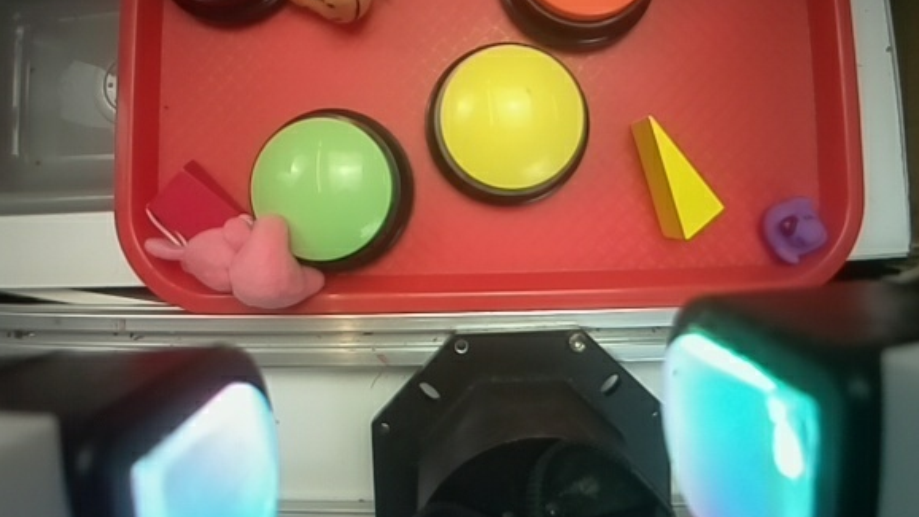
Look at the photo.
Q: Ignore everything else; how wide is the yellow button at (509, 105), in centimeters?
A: 8
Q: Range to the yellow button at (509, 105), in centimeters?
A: 26
